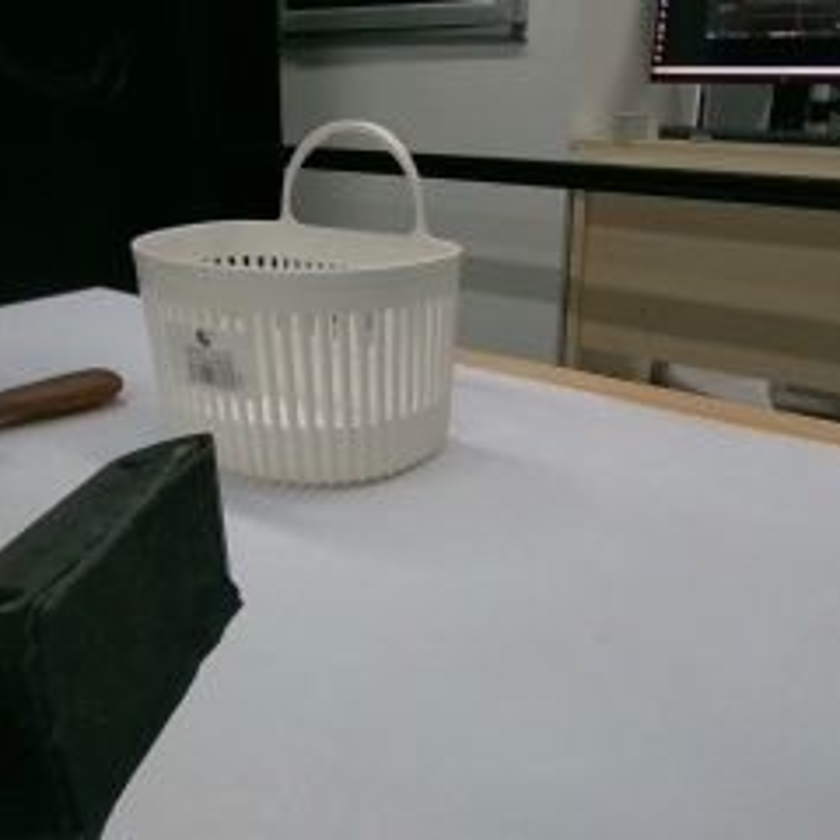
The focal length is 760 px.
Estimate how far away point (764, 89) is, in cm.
194.5
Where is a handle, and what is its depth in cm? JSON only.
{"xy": [348, 127], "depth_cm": 38.1}
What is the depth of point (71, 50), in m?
1.425
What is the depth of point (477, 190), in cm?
158.2
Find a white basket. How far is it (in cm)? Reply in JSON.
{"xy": [299, 309], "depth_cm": 30.8}
